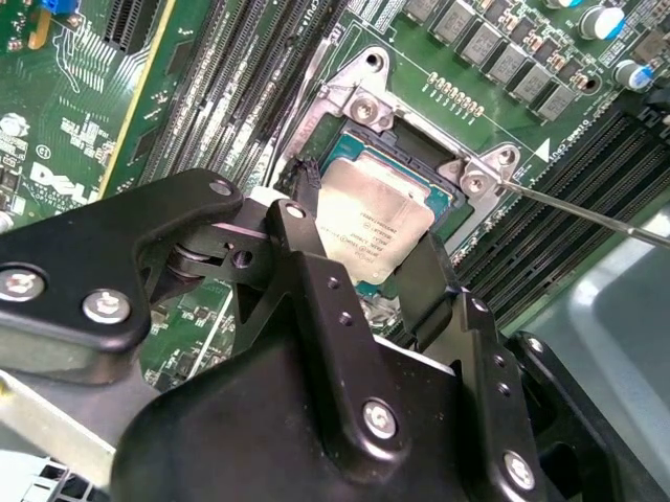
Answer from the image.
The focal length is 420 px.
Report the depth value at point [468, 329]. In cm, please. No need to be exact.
~10 cm
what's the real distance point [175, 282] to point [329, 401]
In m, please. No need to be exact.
~0.05 m
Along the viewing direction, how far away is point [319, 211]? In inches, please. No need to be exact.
~6 in
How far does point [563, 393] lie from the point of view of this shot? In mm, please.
~100 mm
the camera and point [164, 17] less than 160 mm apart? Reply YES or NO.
YES
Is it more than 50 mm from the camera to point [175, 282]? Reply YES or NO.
YES
